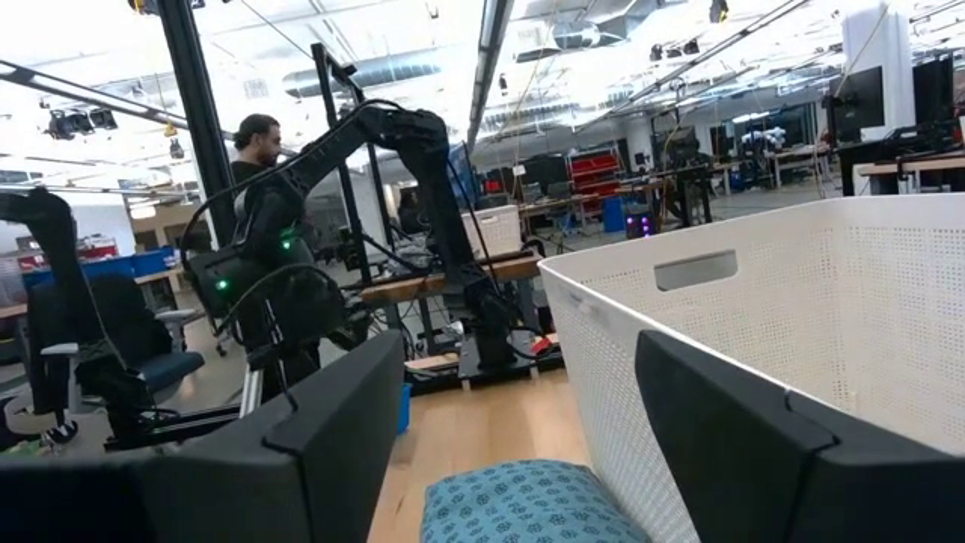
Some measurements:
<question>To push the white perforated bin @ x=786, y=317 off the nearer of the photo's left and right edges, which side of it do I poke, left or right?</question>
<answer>left</answer>
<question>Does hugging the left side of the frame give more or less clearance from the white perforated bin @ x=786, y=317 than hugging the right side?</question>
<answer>more</answer>
